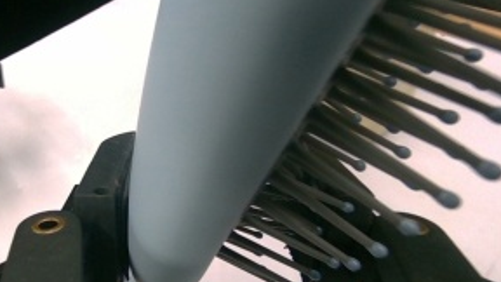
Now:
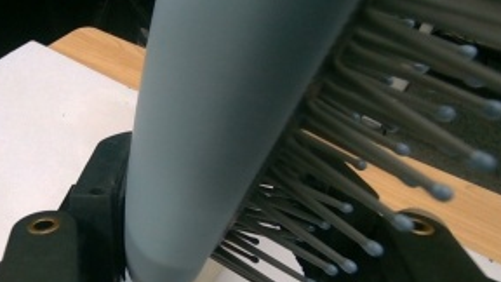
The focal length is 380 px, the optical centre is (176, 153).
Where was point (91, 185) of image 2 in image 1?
on the gripper
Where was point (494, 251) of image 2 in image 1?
out of view
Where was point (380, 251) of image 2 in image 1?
on the gripper
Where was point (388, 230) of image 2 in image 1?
on the gripper
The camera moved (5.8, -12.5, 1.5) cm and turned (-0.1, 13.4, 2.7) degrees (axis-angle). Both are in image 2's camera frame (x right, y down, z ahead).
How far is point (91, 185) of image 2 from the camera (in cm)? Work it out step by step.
Match in image 1: it moves with the camera, so can't triangulate
Estimated depth ~ 8.1 cm
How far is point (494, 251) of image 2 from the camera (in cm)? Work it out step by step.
Match in image 1: out of view, so can't triangulate
Estimated depth ~ 32.9 cm
